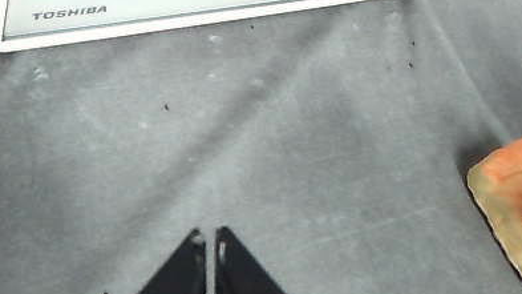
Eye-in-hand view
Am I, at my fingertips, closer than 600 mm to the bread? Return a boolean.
true
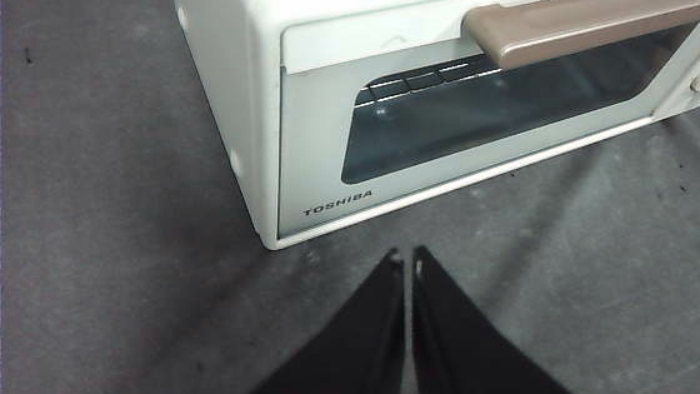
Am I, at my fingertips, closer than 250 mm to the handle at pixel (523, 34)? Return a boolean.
true
